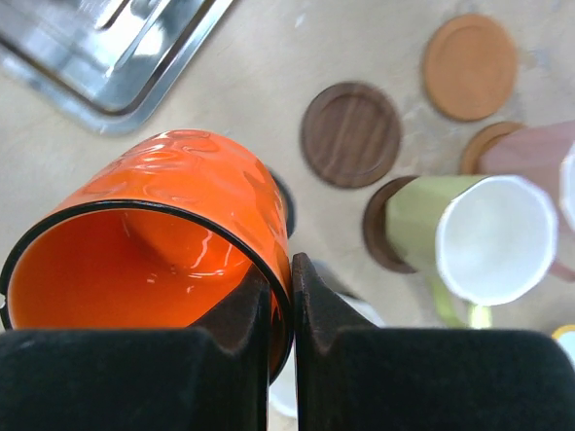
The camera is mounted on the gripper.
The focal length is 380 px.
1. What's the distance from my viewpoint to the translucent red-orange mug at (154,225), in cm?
About 17.3 centimetres from the camera.
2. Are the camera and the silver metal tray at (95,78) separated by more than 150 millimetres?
yes
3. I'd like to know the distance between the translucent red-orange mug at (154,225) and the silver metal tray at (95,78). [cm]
It comes to 19.0 centimetres.
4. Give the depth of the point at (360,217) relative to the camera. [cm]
Its depth is about 34.5 centimetres.
